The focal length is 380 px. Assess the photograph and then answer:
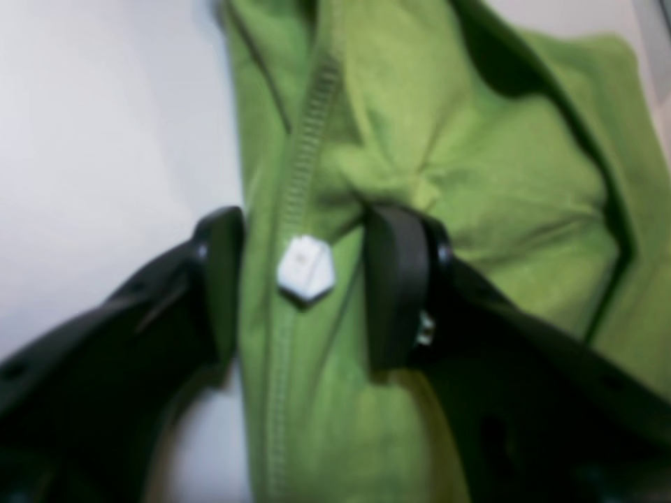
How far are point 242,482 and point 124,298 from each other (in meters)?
0.068

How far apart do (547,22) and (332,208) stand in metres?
0.234

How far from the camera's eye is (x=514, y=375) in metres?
0.069

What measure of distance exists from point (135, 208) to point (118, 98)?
0.032 m

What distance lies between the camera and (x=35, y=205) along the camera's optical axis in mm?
88

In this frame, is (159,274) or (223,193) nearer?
(159,274)

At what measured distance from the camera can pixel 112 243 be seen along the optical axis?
96 millimetres

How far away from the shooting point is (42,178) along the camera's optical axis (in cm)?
9.0

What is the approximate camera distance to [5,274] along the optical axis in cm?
8.3

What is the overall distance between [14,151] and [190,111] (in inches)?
1.83

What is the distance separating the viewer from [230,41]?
118 millimetres

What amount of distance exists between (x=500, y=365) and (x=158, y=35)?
0.126m

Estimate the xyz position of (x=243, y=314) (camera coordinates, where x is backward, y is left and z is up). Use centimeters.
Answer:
(-10.0, 2.5, -1.7)

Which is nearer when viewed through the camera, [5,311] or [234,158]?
[5,311]

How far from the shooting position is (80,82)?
98mm

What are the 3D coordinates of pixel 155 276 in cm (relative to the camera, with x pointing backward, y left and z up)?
(-7.7, 3.8, -0.5)

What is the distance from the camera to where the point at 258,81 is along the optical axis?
0.368ft

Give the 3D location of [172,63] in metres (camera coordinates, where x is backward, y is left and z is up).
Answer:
(-0.112, 0.050, 0.057)

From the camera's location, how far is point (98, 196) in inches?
3.77
